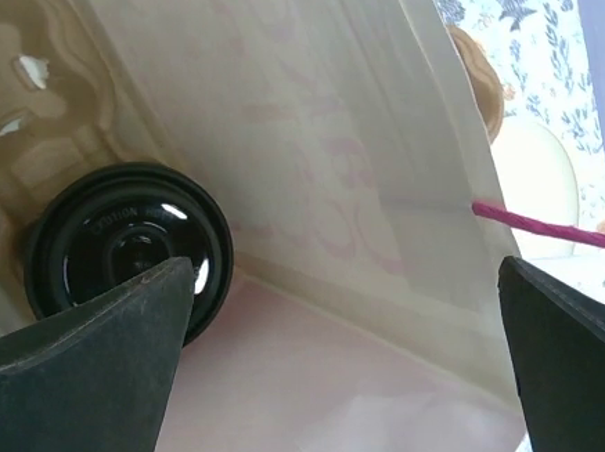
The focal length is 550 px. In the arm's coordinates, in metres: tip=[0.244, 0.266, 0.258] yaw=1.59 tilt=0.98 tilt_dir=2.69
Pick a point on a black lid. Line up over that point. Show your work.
Black lid: at (129, 217)
Spot straight below the gripper: (198, 233)
Gap right in the picture ≈ -0.031 m
Gap up in the picture ≈ 0.009 m
Picture right, in the arm's axes = (cos(yaw), sin(yaw)) = (cos(1.59), sin(1.59)) = (-0.019, 1.000)
Picture up, in the arm's axes = (-sin(yaw), cos(yaw)) = (-1.000, -0.019)
Move = gap right × picture right + gap up × picture up = -0.031 × (-0.019, 1.000) + 0.009 × (-1.000, -0.019) = (-0.008, -0.031) m
Target = tip + move = (0.244, 0.266) + (-0.008, -0.031) = (0.236, 0.235) m
Length of the move = √((-0.008)² + (-0.031)²) = 0.032 m
Lined up before the move (within 0.02 m)? 0.032 ≥ 0.02, so no
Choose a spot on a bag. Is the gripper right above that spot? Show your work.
Bag: at (270, 411)
Spot straight below the gripper: (198, 233)
Gap right in the picture ≈ 0.007 m
Gap up in the picture ≈ -0.064 m
Picture right, in the arm's axes = (cos(yaw), sin(yaw)) = (cos(1.59), sin(1.59)) = (-0.019, 1.000)
Picture up, in the arm's axes = (-sin(yaw), cos(yaw)) = (-1.000, -0.019)
Move = gap right × picture right + gap up × picture up = 0.007 × (-0.019, 1.000) + (-0.064) × (-1.000, -0.019) = (0.064, 0.008) m
Target = tip + move = (0.244, 0.266) + (0.064, 0.008) = (0.308, 0.274) m
Length of the move = √(0.064² + 0.008²) = 0.064 m
Lined up (within 0.02 m)? 0.064 ≥ 0.02, so no
